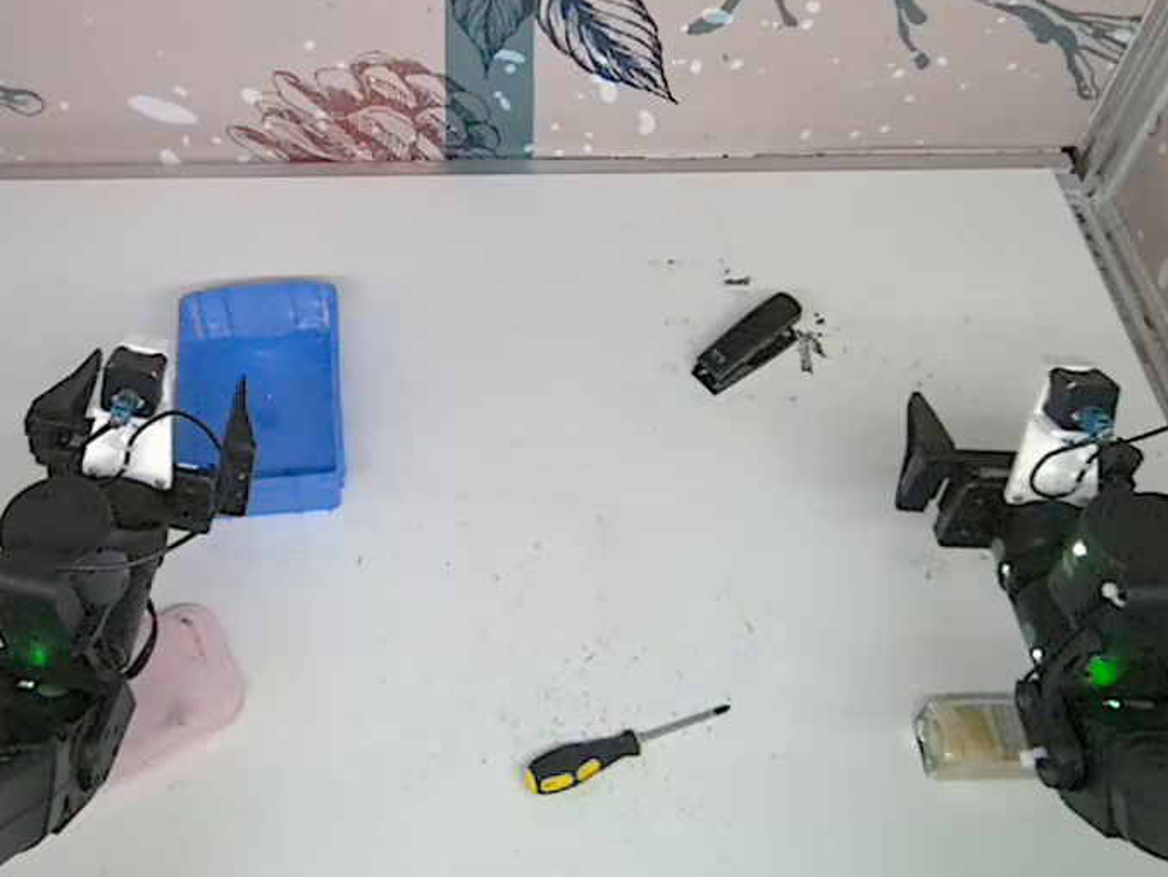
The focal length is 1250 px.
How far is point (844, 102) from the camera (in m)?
1.229
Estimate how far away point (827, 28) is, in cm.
116.3
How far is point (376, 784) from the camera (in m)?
0.850
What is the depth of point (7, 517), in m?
0.648
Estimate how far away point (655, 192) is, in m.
1.252
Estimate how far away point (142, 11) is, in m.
1.134
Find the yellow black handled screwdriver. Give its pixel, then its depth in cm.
(576, 764), 84.5 cm
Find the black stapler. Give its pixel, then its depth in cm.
(765, 333), 106.0 cm
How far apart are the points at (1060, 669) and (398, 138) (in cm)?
77.9
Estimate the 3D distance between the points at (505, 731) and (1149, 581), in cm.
43.1
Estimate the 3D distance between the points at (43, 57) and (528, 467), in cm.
59.4
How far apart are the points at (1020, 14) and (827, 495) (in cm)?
50.2
